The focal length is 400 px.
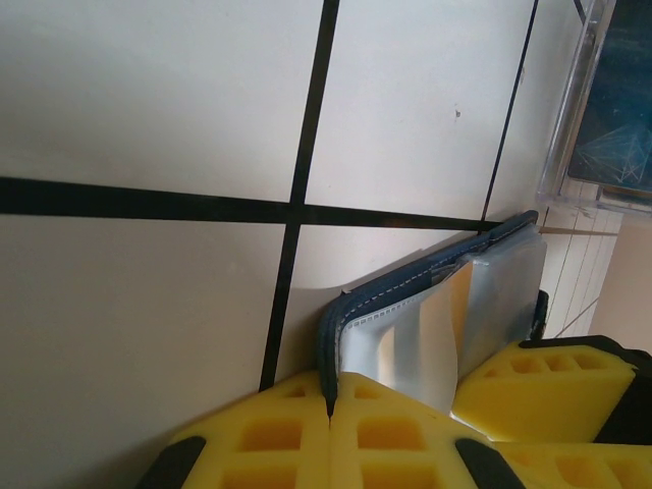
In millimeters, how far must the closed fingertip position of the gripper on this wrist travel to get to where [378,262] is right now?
34

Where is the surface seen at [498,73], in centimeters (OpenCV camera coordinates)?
(5.6, -5.6, 12.9)

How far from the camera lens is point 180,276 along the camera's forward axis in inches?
2.40

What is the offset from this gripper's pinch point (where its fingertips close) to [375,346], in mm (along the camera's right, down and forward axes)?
(11, -10, 4)

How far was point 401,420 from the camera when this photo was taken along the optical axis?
7.1 centimetres

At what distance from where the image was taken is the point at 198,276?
63mm

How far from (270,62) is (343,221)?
1.42 inches

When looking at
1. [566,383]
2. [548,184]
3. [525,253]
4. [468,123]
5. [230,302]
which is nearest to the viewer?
[230,302]

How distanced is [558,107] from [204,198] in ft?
0.64

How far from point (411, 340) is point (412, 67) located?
0.228 feet

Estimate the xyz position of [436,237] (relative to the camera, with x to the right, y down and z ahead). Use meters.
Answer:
(0.035, -0.003, 0.125)

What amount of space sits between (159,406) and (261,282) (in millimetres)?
26

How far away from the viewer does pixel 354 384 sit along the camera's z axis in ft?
0.28

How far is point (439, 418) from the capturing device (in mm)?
70

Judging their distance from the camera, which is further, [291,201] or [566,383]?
[566,383]

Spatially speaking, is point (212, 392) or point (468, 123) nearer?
point (212, 392)

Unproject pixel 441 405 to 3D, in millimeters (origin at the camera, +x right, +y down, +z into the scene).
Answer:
(39, 52, 132)

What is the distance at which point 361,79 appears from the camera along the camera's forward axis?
8.0 cm

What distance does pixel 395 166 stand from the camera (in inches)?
3.84

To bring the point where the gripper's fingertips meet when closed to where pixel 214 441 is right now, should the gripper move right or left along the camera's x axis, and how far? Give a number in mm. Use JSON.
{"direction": "left", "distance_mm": 19}

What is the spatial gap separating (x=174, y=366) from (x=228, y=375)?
0.01 m

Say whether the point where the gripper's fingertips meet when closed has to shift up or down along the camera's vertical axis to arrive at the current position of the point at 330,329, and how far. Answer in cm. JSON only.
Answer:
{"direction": "up", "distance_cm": 1.7}

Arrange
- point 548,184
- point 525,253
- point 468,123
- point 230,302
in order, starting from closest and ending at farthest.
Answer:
1. point 230,302
2. point 468,123
3. point 525,253
4. point 548,184

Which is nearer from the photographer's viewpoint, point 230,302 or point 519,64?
point 230,302

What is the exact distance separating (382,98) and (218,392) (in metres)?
0.07

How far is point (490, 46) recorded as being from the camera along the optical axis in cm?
12.0

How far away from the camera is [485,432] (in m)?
0.15
